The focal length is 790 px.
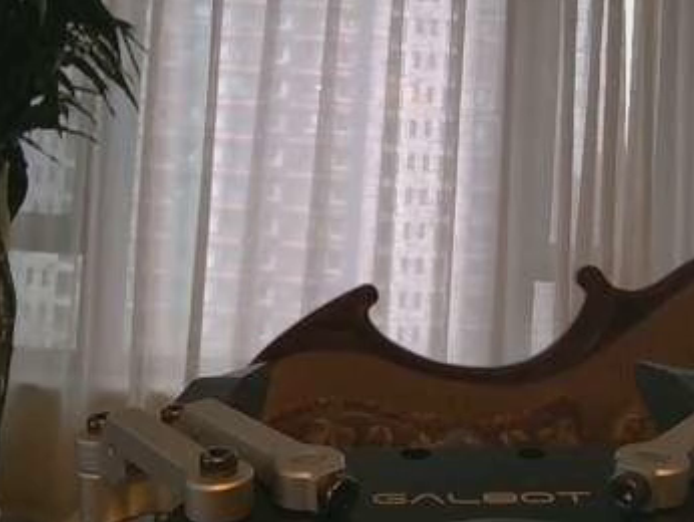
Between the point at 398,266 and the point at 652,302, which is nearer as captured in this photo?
the point at 652,302

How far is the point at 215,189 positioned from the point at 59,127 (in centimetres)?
72.3

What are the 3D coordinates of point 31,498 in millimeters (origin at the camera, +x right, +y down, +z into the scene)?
(-988, 742, 2645)

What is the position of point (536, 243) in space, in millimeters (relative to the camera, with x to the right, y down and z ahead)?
(617, -58, 2527)

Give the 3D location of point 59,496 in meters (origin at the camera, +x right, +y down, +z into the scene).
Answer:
(-0.899, 0.735, 2.635)

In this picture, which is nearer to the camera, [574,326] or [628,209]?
[574,326]

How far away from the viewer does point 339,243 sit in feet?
8.367

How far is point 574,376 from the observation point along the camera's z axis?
189.7 cm

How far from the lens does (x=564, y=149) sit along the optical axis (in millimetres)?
2514

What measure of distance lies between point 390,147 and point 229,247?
1.981 ft

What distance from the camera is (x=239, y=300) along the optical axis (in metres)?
2.567

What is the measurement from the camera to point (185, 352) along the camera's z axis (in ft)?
8.448

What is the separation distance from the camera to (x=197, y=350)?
2.572m

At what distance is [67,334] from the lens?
2.618 metres

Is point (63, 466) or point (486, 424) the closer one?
point (486, 424)

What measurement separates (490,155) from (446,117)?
0.621 feet

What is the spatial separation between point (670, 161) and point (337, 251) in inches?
44.85

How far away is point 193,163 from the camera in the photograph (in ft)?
8.392

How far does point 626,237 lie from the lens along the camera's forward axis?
252.2 cm

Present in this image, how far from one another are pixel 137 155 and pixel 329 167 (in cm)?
61.4

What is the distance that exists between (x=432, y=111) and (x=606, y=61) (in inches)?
23.74
